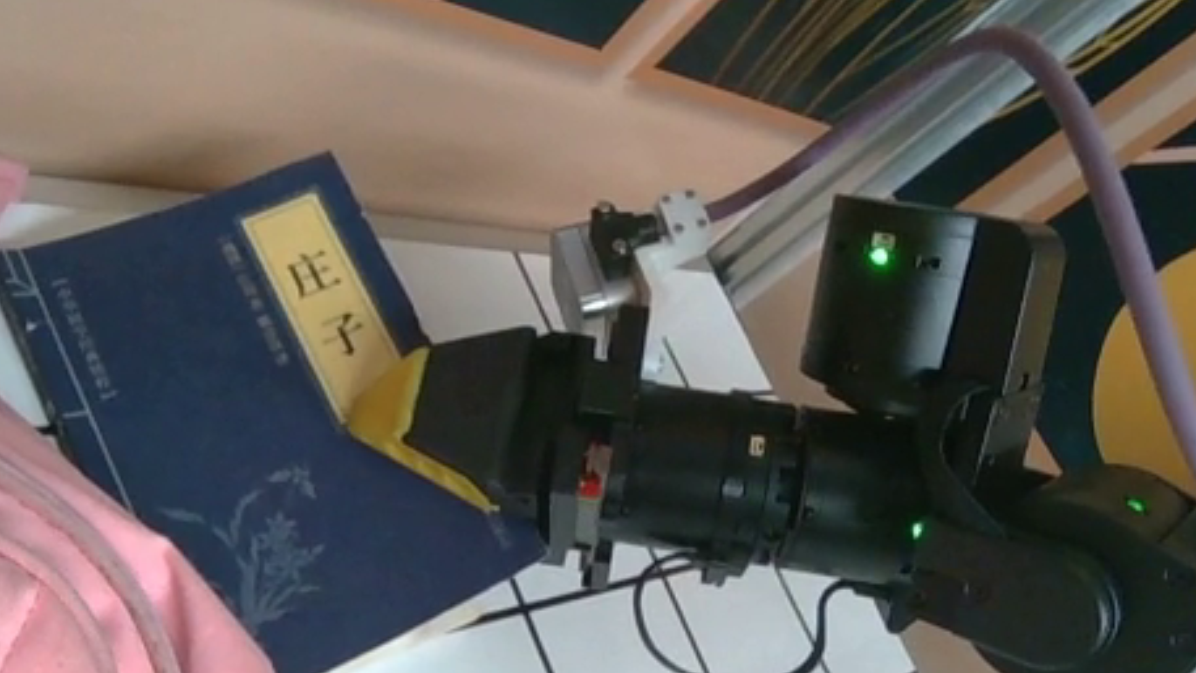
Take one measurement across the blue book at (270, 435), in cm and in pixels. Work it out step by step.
Physical size ~ 18.5 cm
Opposite edges: (154, 217), (382, 644)
Size in pixels = sqrt((382 - 154)**2 + (644 - 217)**2) = 484 px
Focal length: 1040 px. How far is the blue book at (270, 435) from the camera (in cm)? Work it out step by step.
Depth = focal length * physical size / size in pixels = 1040 * 18.5 / 484 = 39.8 cm
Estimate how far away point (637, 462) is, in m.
0.328
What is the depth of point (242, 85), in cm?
42.4
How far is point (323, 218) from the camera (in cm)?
41.0
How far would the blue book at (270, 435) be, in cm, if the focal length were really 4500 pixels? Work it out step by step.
Depth = focal length * physical size / size in pixels = 4500 * 18.5 / 484 = 172.0 cm
